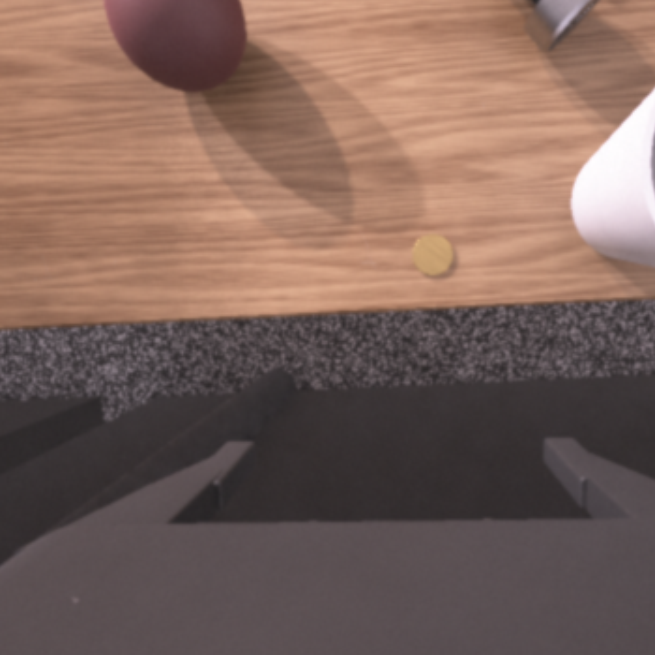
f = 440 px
(1) Looking at this photo, what's the depth of the coin near x=433, y=255? Tell me briefly.
Solution: Maybe 0.227 meters.
(2) Depth of the spot at x=627, y=418 from the viewer? Tell me briefly.
Solution: Roughly 0.719 meters.
(3) Which of these two is further from the camera: the spot at x=422, y=393, the ball near x=174, y=14? Tell me briefly.
Solution: That would be the spot at x=422, y=393.
